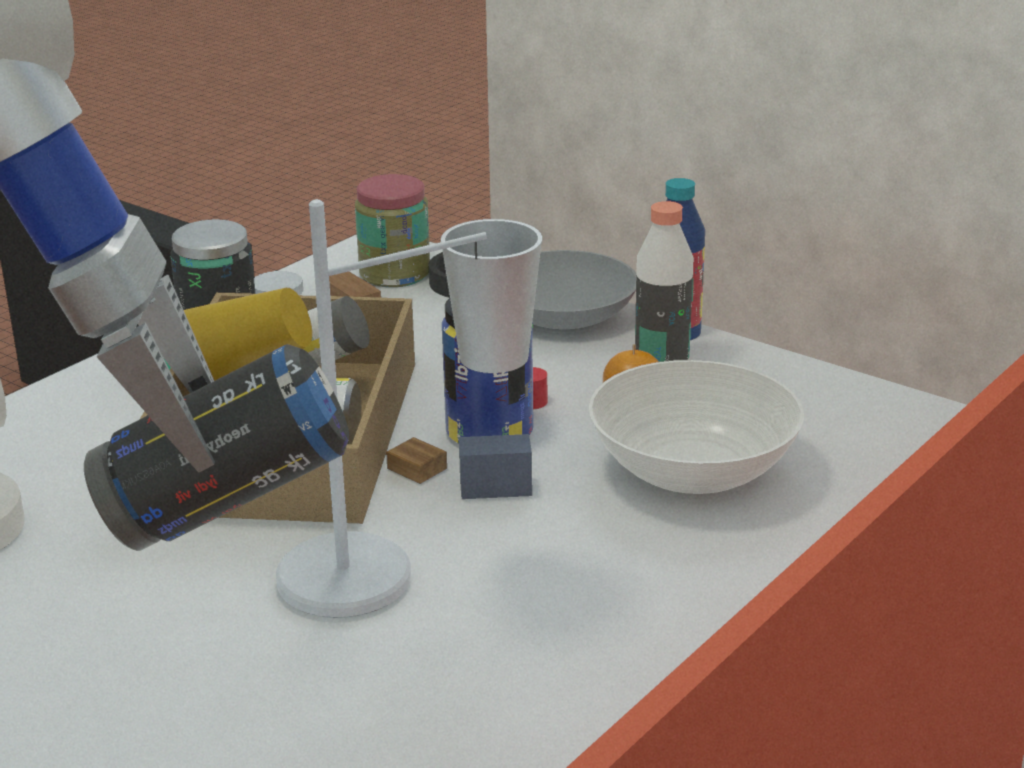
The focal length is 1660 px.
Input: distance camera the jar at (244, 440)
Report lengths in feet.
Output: 2.9
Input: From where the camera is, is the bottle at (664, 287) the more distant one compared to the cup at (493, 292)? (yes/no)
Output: yes
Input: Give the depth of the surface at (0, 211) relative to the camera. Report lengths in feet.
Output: 10.4
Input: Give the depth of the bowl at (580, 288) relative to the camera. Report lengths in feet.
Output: 6.0
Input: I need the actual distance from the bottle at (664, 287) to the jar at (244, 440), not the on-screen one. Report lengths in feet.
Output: 2.6
